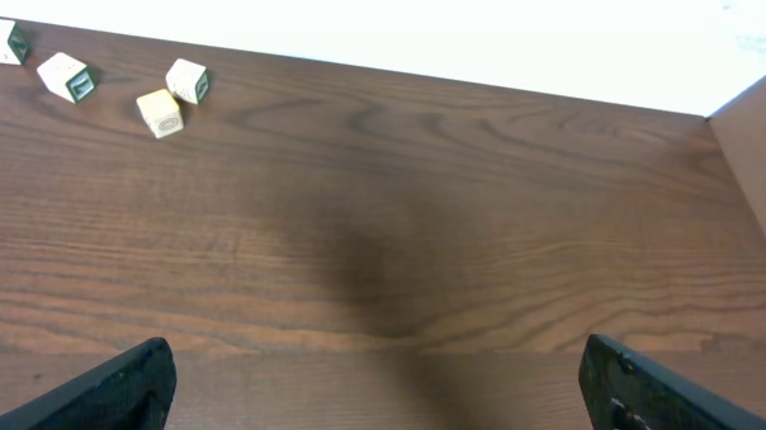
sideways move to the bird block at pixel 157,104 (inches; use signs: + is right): -8
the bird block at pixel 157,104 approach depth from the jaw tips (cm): 35
